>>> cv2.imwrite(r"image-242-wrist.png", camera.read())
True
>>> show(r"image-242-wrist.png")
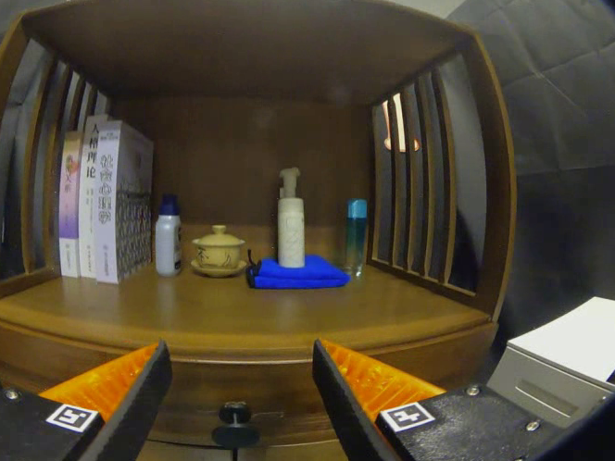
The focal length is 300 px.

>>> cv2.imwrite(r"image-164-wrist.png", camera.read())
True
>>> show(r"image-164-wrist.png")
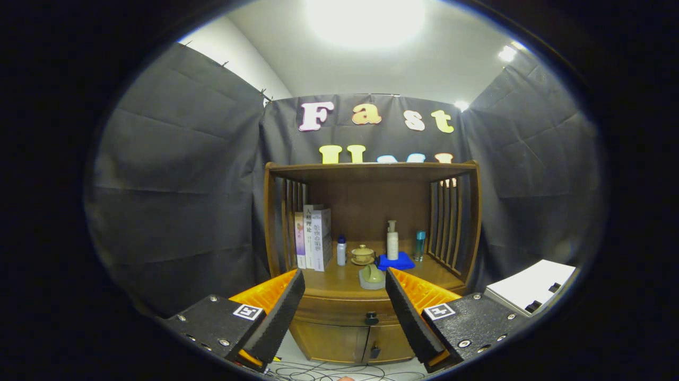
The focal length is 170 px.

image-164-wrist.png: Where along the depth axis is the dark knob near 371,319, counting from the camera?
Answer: 355 mm.
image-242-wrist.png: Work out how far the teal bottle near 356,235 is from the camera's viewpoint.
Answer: 505 mm.
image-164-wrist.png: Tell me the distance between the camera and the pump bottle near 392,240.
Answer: 620 mm.
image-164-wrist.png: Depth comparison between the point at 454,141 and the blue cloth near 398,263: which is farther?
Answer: The point at 454,141.
